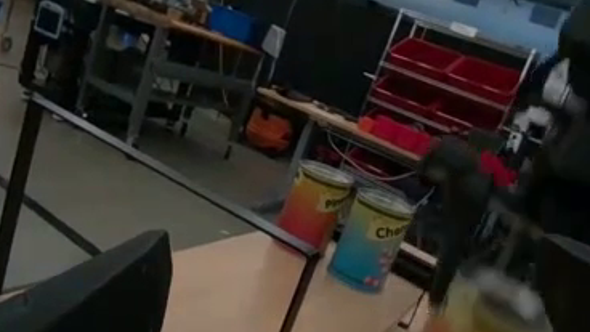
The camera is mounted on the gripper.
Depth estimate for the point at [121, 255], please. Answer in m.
0.092
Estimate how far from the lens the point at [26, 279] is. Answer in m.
1.859
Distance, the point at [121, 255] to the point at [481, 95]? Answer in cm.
398.0
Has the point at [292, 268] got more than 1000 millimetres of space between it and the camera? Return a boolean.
false
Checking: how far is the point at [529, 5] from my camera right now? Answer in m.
4.292
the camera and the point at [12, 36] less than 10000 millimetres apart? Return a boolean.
true
